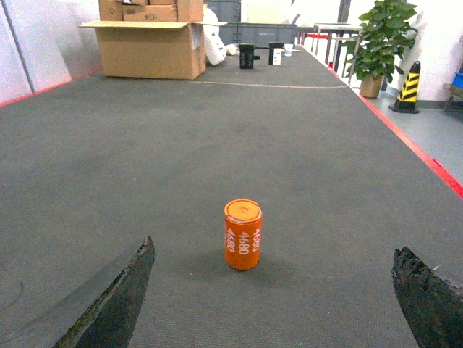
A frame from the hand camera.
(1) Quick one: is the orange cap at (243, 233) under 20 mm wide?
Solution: no
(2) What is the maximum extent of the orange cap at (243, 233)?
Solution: around 91 mm
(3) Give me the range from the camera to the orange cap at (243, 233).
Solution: around 336 mm
